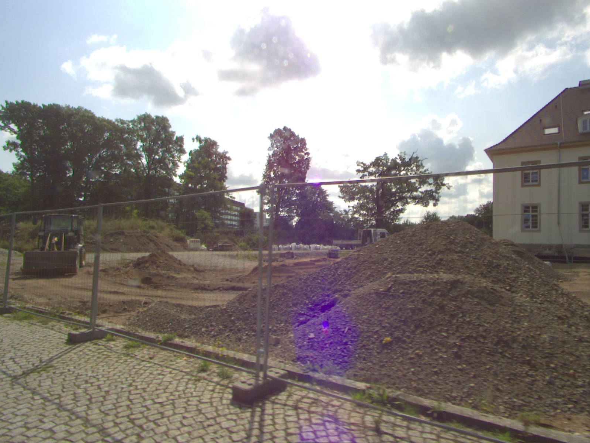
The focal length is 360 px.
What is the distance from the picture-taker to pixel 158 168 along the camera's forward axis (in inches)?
3142

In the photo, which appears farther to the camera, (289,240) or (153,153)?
(153,153)

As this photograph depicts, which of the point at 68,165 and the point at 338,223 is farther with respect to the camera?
the point at 68,165

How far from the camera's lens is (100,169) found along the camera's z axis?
258 feet

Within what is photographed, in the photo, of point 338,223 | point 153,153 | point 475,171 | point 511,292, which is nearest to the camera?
point 475,171

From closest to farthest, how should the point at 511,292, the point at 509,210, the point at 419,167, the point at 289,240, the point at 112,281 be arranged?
the point at 511,292 < the point at 112,281 < the point at 509,210 < the point at 289,240 < the point at 419,167

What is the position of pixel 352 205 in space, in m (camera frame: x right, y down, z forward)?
(10.61, -2.74, 66.13)

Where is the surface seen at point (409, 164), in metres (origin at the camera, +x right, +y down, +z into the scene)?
(20.65, -9.72, 63.94)

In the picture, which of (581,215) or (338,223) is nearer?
(581,215)

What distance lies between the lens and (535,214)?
3122 centimetres

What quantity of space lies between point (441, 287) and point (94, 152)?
86293mm

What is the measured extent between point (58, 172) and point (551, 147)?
265ft

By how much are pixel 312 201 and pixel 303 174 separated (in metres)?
6.12

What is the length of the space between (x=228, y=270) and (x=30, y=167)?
74.4 meters

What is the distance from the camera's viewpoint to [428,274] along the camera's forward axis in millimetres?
6268

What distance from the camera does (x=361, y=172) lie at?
72.4 metres

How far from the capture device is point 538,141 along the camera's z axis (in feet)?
103

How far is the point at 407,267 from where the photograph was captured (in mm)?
6511

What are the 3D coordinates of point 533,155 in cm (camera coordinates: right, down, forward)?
(2143, -570, 3143)

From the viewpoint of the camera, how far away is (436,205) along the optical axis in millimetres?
64821

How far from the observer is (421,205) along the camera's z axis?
6556 centimetres

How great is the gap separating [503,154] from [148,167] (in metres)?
70.8

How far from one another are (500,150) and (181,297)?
32.1 meters
